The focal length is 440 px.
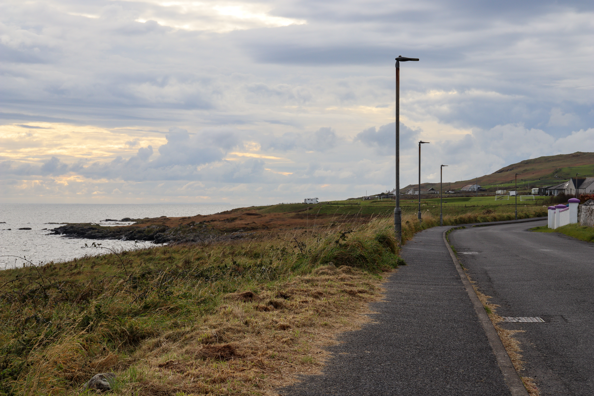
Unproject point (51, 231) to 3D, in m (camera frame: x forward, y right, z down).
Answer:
(70.00, -38.89, 5.27)

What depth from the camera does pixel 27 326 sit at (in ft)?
18.8

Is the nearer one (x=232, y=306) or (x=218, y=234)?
(x=232, y=306)

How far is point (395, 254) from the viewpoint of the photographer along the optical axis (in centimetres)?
1430

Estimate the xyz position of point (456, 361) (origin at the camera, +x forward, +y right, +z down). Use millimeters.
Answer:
(4867, 1759, 1803)

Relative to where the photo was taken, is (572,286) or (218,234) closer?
(572,286)

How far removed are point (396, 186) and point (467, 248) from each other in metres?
5.03

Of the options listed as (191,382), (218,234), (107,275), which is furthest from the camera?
(218,234)

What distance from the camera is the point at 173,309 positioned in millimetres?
6969

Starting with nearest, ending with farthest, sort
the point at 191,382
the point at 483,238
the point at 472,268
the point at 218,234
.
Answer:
1. the point at 191,382
2. the point at 472,268
3. the point at 483,238
4. the point at 218,234

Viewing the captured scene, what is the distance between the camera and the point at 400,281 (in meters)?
10.4

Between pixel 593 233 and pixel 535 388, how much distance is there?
24.3 metres

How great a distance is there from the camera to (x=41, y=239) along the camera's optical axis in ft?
180

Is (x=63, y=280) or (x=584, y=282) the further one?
(x=63, y=280)

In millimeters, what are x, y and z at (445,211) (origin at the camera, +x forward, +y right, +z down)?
(76812, 25795, 2265)

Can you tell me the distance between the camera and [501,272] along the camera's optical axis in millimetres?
12711

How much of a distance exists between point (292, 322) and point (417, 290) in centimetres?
414

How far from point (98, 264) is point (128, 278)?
16826mm

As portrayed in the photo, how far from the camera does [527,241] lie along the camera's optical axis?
24.2 meters

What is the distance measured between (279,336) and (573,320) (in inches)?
193

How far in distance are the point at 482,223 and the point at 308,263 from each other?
48347 mm

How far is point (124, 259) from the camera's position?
76.7ft

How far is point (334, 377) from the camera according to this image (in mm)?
4301
